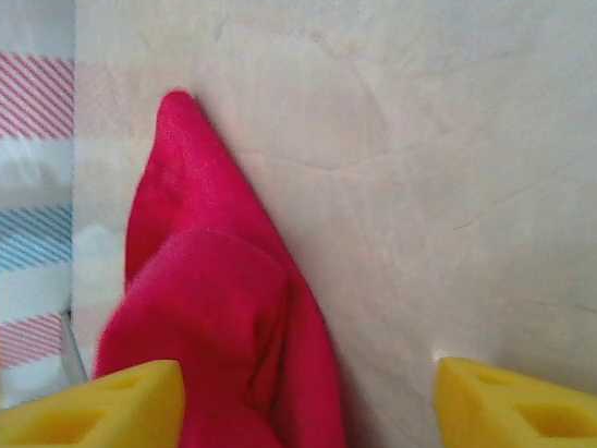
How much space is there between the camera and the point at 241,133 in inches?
6.60

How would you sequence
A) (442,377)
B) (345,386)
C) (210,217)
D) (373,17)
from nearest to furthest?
(442,377)
(373,17)
(345,386)
(210,217)

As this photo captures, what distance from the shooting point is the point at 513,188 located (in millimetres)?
87

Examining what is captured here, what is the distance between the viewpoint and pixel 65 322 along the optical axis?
587 mm

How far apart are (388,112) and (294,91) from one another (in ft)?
0.133

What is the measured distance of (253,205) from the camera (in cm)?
15.9

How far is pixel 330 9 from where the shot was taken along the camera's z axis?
0.400ft

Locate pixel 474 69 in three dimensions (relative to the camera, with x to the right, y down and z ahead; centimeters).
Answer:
(3.8, -3.3, 9.1)

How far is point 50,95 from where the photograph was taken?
1.448 feet

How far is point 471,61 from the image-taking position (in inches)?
3.58

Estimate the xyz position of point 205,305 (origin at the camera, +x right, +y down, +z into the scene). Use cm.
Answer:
(-2.8, 2.4, 12.8)

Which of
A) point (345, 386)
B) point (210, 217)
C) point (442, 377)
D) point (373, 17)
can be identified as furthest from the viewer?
point (210, 217)

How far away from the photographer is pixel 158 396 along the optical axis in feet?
0.267

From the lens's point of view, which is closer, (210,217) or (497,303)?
(497,303)

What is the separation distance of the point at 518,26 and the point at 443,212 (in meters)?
0.041

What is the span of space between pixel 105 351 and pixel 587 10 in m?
0.137

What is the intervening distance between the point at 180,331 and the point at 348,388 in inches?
2.16

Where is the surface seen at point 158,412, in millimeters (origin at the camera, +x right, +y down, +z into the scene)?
(-27, 36, 82)

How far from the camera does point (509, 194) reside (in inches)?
3.46

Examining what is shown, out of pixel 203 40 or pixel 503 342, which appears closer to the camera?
pixel 503 342

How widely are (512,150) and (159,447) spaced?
0.298 ft

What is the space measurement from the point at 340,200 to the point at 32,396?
719 millimetres
